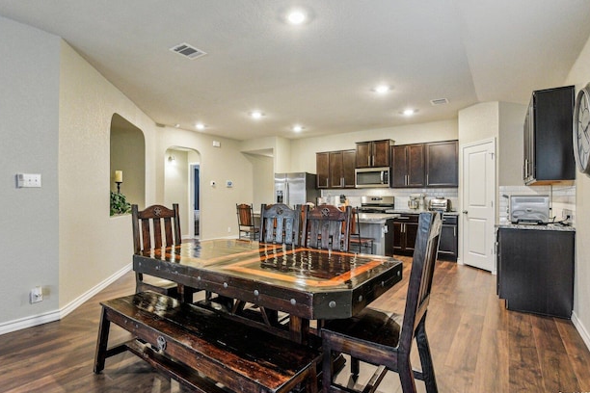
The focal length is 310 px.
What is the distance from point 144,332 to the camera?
1706 mm

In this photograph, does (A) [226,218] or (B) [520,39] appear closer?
(B) [520,39]

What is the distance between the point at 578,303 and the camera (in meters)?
2.71

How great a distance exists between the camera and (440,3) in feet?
7.84

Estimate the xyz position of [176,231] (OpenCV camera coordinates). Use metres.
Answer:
(-1.08, 0.32, 2.83)

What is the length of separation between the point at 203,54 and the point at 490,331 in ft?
12.3

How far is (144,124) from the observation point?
5476mm

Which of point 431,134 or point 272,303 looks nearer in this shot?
point 272,303

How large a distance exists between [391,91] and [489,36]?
67.1 inches

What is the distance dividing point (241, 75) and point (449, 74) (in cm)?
252

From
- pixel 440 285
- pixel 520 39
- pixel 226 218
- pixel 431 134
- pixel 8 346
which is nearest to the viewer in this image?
pixel 8 346

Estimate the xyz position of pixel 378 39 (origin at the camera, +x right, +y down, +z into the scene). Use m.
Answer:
(0.78, -1.47, 2.96)

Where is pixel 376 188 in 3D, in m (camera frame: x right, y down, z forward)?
(1.80, -0.18, 6.95)

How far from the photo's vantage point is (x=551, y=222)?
332 cm

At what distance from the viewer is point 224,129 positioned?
22.7 feet

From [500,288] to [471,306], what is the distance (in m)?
0.33

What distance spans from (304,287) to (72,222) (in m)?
2.85

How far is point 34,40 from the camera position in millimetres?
2712

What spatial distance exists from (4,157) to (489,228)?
227 inches

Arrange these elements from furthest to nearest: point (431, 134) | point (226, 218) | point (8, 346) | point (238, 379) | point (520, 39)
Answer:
point (226, 218) → point (431, 134) → point (520, 39) → point (8, 346) → point (238, 379)

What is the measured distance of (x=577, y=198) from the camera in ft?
9.26

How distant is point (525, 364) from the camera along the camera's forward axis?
2.11 meters

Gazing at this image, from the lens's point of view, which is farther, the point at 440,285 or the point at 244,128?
the point at 244,128
